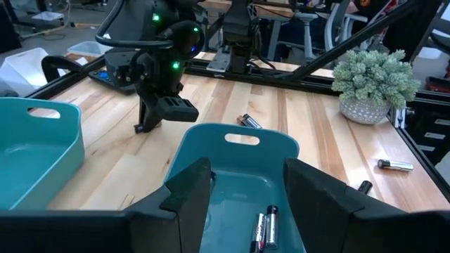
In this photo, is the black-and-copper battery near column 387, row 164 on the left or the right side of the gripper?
right
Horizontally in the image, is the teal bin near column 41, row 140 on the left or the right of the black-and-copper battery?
left
